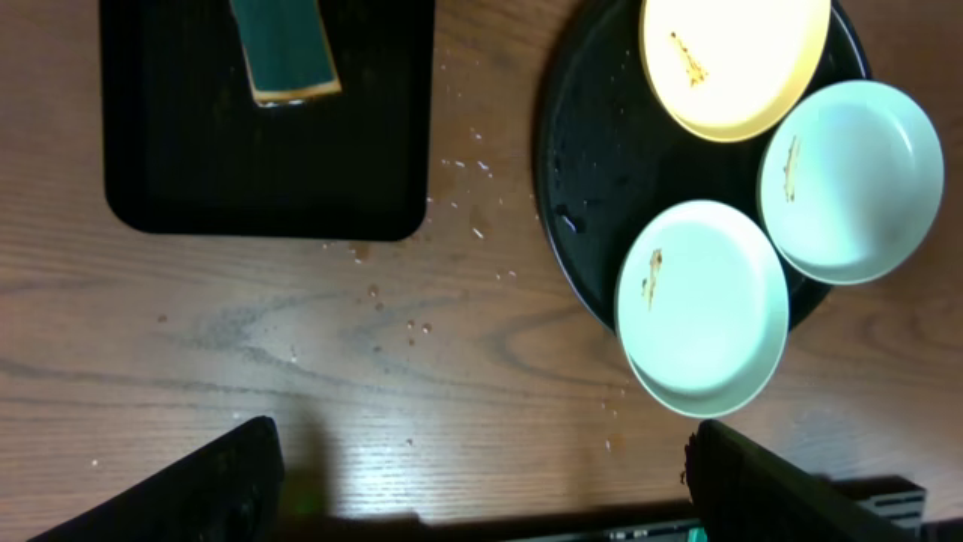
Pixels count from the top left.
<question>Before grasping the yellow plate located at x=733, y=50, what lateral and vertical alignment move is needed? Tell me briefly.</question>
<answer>215 millimetres right and 60 millimetres up in the gripper frame.</answer>
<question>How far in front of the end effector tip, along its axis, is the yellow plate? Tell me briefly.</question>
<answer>390 millimetres more.</answer>
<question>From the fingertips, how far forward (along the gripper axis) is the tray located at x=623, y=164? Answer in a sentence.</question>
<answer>The tray located at x=623, y=164 is 335 millimetres ahead.</answer>
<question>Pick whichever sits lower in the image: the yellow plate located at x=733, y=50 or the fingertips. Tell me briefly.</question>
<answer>The fingertips are lower in the image.</answer>
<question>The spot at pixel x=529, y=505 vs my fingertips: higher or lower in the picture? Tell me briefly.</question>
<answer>In the picture, the spot at pixel x=529, y=505 appears lower than the fingertips.</answer>
